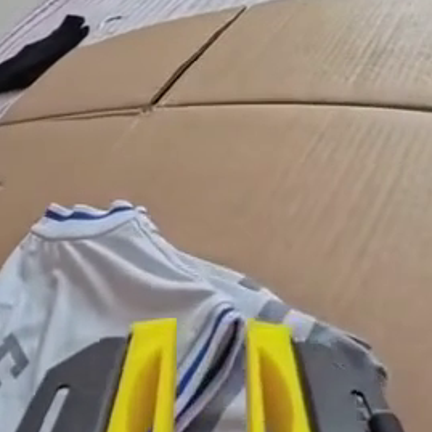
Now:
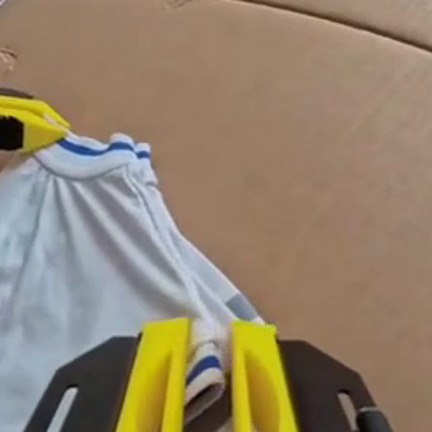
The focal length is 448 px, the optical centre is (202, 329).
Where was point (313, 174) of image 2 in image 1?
[278, 198]
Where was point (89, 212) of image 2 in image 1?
[105, 262]
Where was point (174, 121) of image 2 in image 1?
[159, 193]
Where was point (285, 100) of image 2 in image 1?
[244, 160]
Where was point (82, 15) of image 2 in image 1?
[58, 141]
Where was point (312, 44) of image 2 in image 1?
[255, 121]
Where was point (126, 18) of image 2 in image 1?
[99, 136]
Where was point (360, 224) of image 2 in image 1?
[321, 217]
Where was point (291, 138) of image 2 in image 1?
[255, 181]
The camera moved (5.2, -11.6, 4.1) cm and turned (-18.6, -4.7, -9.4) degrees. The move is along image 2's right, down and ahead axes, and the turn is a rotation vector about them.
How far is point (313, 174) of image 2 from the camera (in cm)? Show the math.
Match in image 1: (278, 198)
Lens distortion: too large to triangulate
Depth by eye ≈ 29.0 cm
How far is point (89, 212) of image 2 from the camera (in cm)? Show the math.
Match in image 1: (105, 262)
Lens distortion: too large to triangulate
Depth by eye ≈ 32.0 cm
